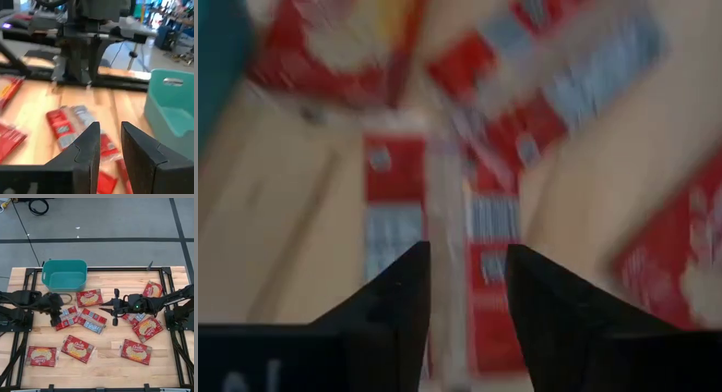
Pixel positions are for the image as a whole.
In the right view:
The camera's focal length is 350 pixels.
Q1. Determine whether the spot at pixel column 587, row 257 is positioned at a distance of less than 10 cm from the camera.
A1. no

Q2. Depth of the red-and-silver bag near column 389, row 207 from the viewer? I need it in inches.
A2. roughly 9.2 in

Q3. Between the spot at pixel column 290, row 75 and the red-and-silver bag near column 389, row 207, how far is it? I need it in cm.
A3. roughly 11.0 cm

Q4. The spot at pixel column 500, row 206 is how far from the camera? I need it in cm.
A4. roughly 24.2 cm

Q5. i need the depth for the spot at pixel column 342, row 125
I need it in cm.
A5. roughly 23.9 cm

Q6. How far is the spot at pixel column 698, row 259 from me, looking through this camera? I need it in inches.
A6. roughly 9.3 in

